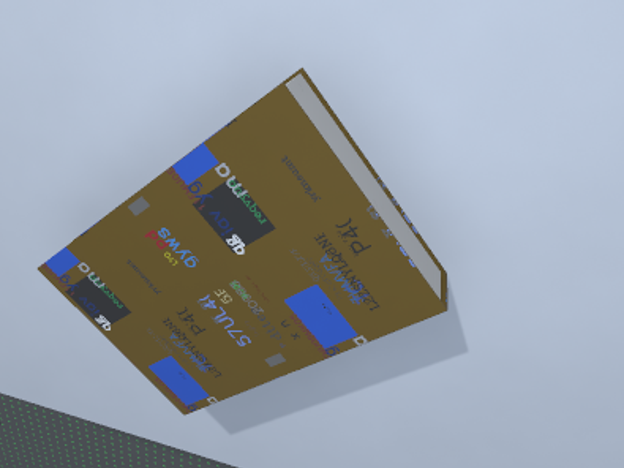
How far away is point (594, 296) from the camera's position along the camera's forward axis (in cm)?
22.4

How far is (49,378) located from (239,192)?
256 millimetres

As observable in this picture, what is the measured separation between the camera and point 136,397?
1.137 ft

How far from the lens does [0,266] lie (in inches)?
12.20

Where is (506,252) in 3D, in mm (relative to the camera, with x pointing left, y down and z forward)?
(-91, 8, 223)

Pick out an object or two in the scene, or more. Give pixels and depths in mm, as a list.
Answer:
- book (253, 256): 221 mm

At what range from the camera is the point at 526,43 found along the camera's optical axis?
0.177 metres

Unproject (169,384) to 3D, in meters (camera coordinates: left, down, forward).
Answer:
(0.082, 0.087, 0.282)

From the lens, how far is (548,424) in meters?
0.271

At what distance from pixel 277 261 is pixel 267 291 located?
19 mm

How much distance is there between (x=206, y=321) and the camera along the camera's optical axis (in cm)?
24.9

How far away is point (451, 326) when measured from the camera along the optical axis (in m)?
0.252

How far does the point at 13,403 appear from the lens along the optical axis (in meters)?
1.810
